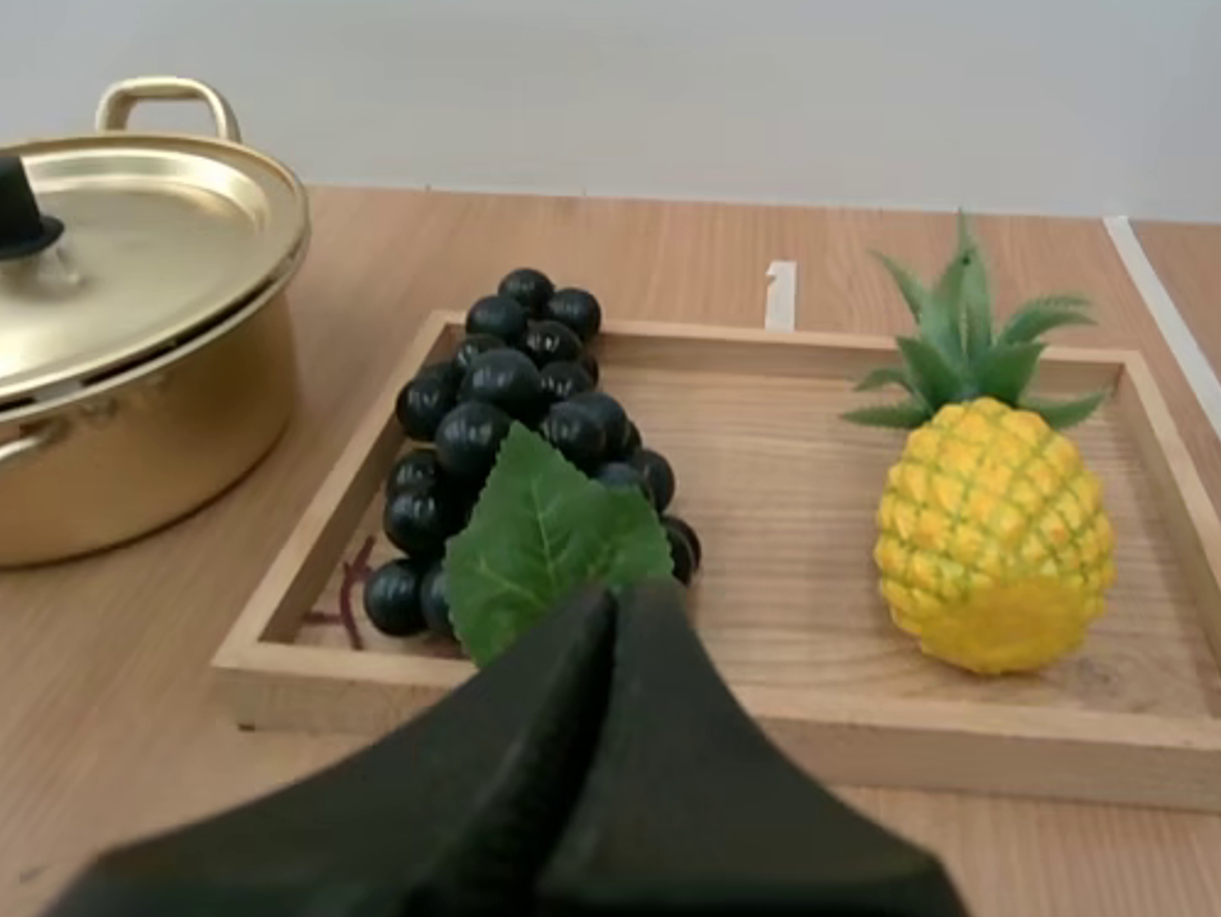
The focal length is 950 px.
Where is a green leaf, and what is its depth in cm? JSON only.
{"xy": [550, 545], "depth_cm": 22.4}
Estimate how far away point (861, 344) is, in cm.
34.2
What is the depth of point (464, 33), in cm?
44.6
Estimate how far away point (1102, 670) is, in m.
0.25
